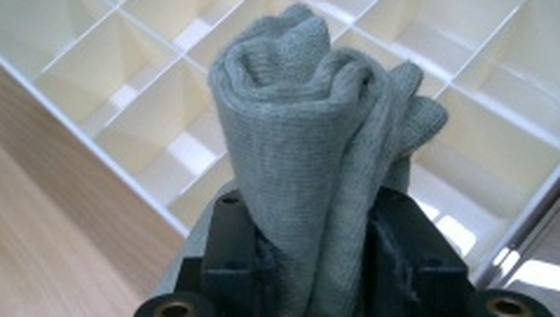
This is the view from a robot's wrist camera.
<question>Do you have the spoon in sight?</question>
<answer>No</answer>
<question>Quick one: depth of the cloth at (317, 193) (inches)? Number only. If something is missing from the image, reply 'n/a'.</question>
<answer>3.2</answer>
